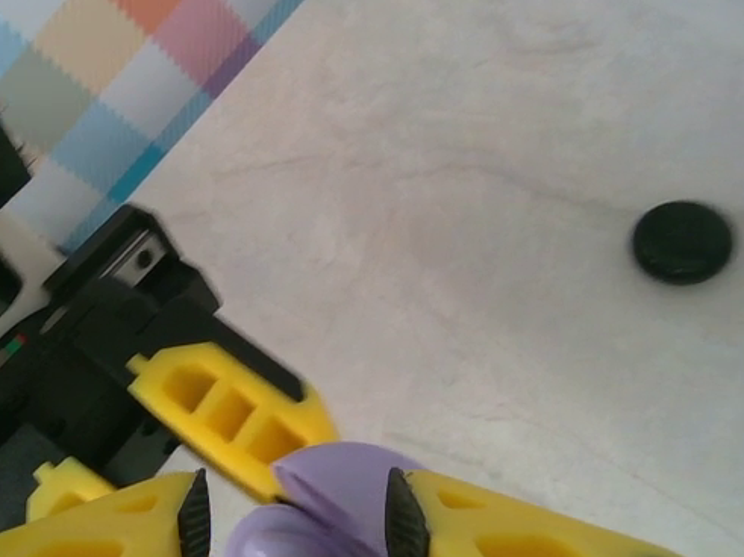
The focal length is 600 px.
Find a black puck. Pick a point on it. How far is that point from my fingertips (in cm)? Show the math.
Where the fingertips would meet: at (296, 501), depth: about 9.3 cm
Black puck: at (682, 241), depth: about 31.7 cm
Forward = object depth - fingertip depth = 31.7 - 9.3 = 22.4 cm
Right of the fingertips: about 21.1 cm
Down from the fingertips: about -5.5 cm
Total distance = sqrt(forward^2 + right^2 + down^2) = sqrt(22.4^2 + 21.1^2 + (-5.5)^2) = 31.3 cm
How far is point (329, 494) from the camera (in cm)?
10.6
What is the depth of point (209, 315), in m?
0.141
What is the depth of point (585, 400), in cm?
32.9
